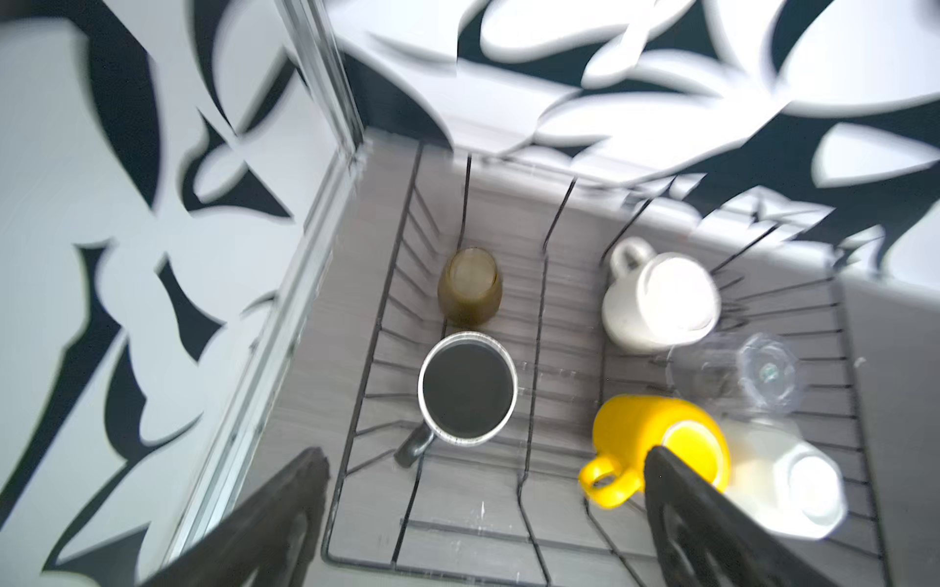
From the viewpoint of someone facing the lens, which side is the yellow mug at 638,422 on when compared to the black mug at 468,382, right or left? Left.
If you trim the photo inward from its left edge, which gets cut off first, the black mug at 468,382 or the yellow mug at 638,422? The black mug.
